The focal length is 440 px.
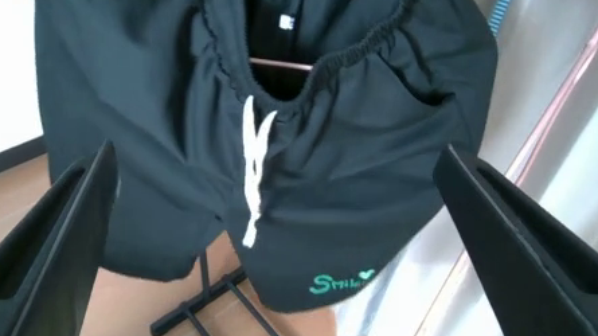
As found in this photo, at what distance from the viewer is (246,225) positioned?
514 mm

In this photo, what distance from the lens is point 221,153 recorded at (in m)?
0.461

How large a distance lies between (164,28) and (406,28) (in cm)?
23.2

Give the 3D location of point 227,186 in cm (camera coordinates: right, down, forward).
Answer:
(-8.2, 2.1, 48.1)

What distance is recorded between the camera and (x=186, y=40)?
412mm

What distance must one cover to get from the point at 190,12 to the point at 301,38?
11.8cm

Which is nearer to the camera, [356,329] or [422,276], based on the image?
[422,276]

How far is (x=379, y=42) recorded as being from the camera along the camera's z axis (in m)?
0.426

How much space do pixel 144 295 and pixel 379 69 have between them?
3.886 feet

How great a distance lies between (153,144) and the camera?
45.3 centimetres

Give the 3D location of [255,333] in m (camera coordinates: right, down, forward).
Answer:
(-0.133, 0.505, 1.282)

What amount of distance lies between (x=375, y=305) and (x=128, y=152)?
0.840 meters

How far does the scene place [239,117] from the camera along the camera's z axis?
0.435 meters

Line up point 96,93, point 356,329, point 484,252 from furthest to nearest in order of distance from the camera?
point 356,329, point 96,93, point 484,252

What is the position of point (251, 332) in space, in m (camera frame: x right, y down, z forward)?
(-0.145, 0.502, 1.284)

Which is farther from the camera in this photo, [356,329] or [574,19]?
[356,329]

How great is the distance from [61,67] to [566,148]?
0.617m

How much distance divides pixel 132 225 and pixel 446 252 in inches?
23.98

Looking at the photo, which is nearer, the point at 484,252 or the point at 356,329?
the point at 484,252

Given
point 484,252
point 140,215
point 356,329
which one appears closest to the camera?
point 484,252

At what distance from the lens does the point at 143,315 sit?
1280 mm

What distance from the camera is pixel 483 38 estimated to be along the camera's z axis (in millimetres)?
469

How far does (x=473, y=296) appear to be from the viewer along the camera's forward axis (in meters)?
0.847
